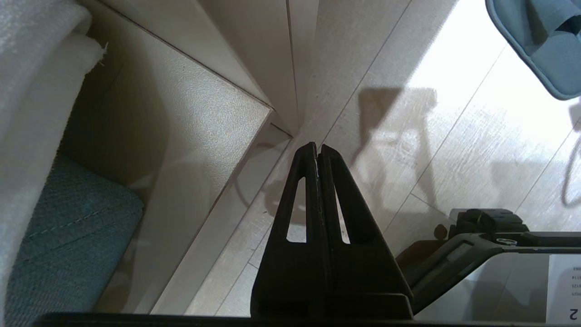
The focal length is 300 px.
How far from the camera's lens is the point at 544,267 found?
0.328 m

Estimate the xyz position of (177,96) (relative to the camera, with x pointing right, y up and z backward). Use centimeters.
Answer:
(-5.6, 3.4, -14.2)

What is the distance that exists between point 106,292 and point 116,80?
111 mm

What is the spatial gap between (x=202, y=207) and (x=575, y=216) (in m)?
0.743

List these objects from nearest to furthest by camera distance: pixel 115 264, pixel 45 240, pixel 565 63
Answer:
pixel 45 240 < pixel 115 264 < pixel 565 63

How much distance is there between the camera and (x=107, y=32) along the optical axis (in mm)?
139

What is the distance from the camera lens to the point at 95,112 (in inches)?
5.64

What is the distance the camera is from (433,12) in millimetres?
540

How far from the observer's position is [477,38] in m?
0.545

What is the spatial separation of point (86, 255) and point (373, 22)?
57.8 cm

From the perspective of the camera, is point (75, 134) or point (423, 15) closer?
point (75, 134)

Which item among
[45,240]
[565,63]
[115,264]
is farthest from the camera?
[565,63]

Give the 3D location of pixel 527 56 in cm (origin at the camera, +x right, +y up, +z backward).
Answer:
(44.0, 20.6, -54.1)

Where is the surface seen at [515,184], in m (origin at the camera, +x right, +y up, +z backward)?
(0.441, -0.037, -0.569)

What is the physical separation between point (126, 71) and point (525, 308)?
1.472ft

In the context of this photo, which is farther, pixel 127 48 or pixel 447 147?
pixel 447 147

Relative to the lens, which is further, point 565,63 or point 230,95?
point 565,63

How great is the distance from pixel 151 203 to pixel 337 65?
0.482m

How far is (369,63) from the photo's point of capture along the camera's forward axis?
1.810 ft

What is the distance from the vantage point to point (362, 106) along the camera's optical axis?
560mm

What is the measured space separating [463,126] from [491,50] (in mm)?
148

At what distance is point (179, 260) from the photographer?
15.6 centimetres

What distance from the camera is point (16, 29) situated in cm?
8.4
